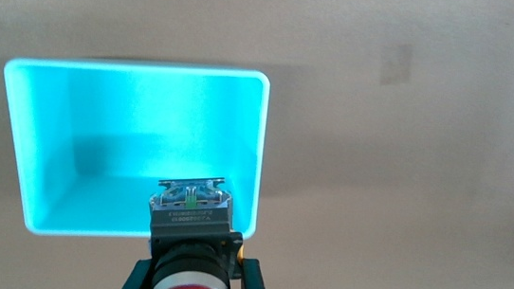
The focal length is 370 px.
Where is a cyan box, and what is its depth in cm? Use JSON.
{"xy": [105, 128], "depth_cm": 28.6}
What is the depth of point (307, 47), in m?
0.271
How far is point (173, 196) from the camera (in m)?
0.171
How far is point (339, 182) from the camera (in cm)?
31.2
